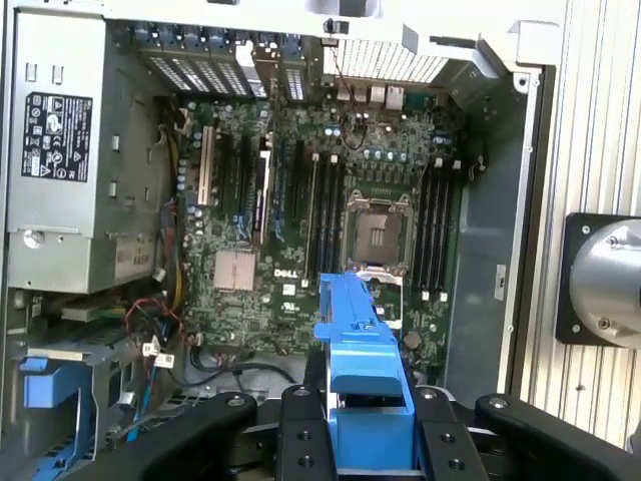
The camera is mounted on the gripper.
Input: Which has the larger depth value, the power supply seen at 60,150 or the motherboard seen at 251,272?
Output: the motherboard
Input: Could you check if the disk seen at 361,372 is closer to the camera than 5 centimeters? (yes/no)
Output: no
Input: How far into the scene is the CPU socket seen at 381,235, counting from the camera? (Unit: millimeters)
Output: roughly 453 millimeters
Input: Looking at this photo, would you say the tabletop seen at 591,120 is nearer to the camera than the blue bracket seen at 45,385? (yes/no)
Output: no
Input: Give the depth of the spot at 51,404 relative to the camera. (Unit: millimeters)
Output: roughly 319 millimeters
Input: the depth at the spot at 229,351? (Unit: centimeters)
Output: roughly 46 centimeters
